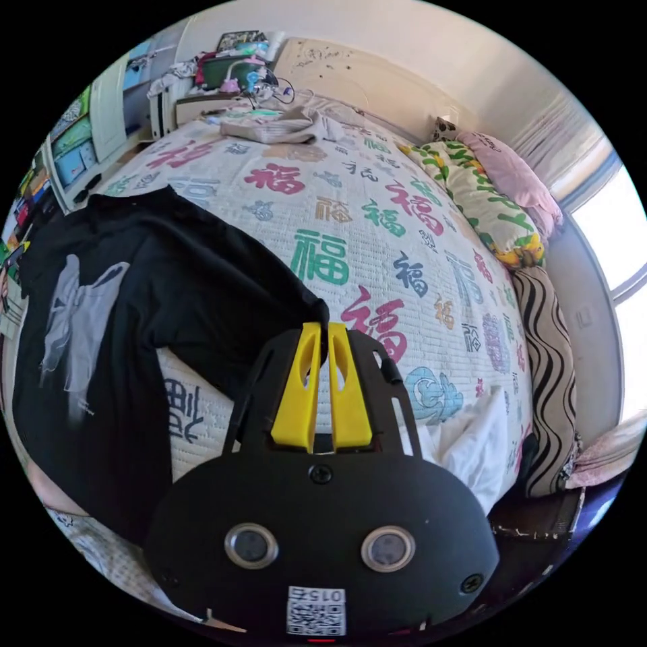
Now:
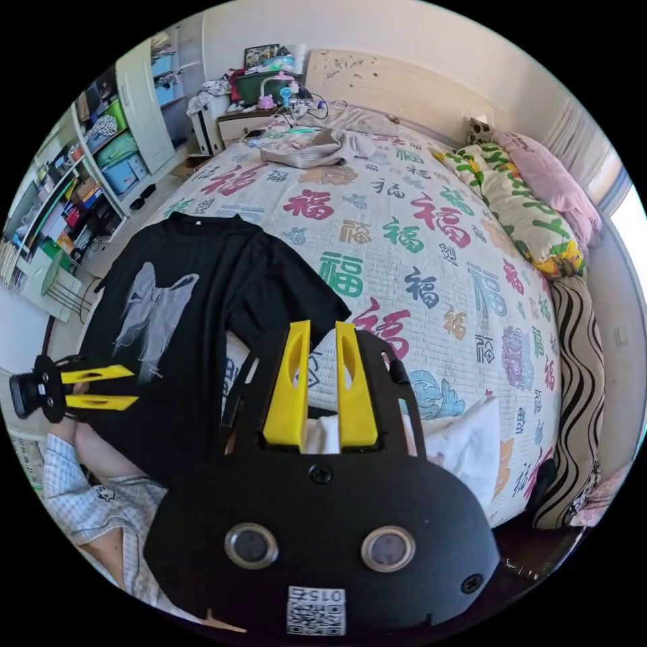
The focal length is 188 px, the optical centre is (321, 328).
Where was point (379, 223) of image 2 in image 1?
[357, 203]
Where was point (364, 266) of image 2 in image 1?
[348, 248]
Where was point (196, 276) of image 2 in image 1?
[125, 265]
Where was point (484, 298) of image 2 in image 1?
[464, 287]
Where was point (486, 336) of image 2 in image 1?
[471, 324]
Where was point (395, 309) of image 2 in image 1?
[388, 298]
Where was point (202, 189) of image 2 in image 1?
[148, 164]
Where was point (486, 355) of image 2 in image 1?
[474, 343]
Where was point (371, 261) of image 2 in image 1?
[354, 242]
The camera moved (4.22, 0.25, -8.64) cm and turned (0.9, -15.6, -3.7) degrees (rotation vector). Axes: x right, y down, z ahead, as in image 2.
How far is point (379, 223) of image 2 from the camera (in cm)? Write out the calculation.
In image 1: (357, 203)
Lens distortion: too large to triangulate
Estimated depth ≈ 39.3 cm
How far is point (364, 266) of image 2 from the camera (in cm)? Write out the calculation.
In image 1: (348, 248)
Lens distortion: small
Corrected for the turn = (348, 248) rotated by (-0.9, 15.6, 3.7) degrees = (409, 249)
Disparity in x = 409 - 364 = 45 px
Pixels from centre = 409 - 321 = 88 px
Depth = (focal length × move right - pixels from centre × move ahead) / disparity = (188 × 4.22 - 88 × (-8.64)) / 45 = (793.36 - (-760.32)) / 45 = 1553.68 / 45 = 34.5 cm
